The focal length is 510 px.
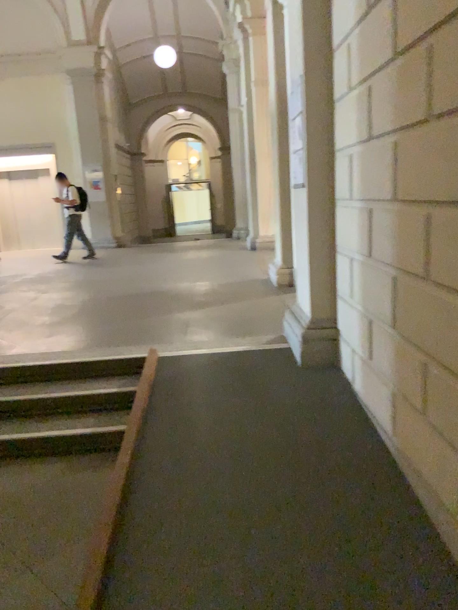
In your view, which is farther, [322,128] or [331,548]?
[322,128]

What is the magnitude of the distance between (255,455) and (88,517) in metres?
0.89

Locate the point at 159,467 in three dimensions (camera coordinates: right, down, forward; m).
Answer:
(-0.32, 0.80, 2.42)

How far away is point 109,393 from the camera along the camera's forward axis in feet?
11.7

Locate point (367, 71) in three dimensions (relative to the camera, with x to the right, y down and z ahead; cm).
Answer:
(65, -105, 236)

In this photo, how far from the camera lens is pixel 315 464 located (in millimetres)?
2365

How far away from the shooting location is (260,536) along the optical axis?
6.45ft

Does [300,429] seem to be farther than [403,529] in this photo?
Yes

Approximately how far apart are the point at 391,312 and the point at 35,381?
2588mm

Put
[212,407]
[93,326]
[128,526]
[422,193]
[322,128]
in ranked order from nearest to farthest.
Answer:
[422,193], [128,526], [212,407], [322,128], [93,326]

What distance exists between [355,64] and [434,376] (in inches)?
63.4

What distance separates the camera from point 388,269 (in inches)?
88.8

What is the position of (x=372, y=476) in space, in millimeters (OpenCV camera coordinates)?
(638, 790, 2252)

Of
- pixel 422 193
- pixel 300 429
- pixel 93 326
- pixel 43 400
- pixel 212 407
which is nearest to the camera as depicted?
pixel 422 193

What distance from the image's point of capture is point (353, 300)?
2891 millimetres

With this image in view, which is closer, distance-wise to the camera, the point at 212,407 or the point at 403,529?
the point at 403,529

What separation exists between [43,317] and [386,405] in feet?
11.7

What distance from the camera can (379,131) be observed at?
88.8 inches

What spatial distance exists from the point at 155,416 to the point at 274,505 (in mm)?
992

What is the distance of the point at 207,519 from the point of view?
2.07 m

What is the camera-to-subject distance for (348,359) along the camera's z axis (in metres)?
3.12

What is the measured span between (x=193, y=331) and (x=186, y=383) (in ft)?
3.46

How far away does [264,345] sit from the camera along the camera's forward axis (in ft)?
12.6
